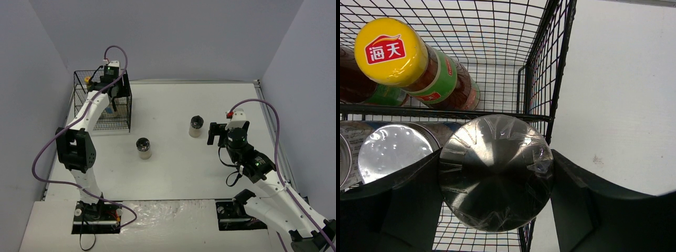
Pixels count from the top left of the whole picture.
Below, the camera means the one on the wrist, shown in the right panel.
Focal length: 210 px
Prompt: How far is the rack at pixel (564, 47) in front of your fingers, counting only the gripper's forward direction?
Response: 2.7cm forward.

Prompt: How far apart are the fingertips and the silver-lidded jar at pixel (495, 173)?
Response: The fingertips are 4.3cm from the silver-lidded jar at pixel (495, 173).

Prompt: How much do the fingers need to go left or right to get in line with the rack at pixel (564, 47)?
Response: Around 3.8cm right.

